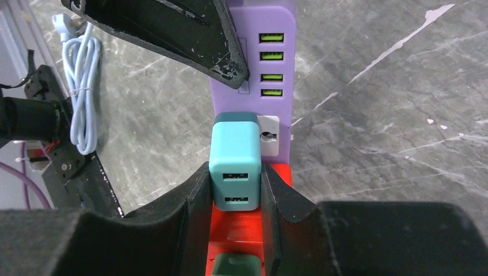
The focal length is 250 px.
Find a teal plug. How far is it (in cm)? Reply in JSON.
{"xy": [234, 164], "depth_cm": 12.0}
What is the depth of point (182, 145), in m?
0.312
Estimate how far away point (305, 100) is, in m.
0.253
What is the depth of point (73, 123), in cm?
34.0
